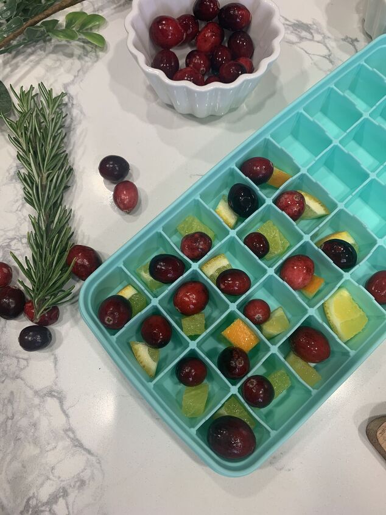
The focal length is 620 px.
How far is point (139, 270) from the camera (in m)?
0.30
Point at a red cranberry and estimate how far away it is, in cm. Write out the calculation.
Location: (231, 437)
Endpoints: (209, 426), (254, 450)
Apparent size = sqrt((254 - 209)^2 + (450 - 426)^2) = 51 px
True size ≈ 2.2 cm
Depth = focal length * true size / apparent size = 620 * 2.2 / 51 = 26.7 cm
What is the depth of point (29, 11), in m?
0.32
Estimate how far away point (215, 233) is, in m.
0.31
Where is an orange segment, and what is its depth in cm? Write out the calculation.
Location: (240, 335)
Endpoints: (227, 327), (256, 344)
Apparent size = sqrt((256 - 227)^2 + (344 - 327)^2) = 34 px
True size ≈ 1.6 cm
Depth = focal length * true size / apparent size = 620 * 1.6 / 34 = 29.2 cm
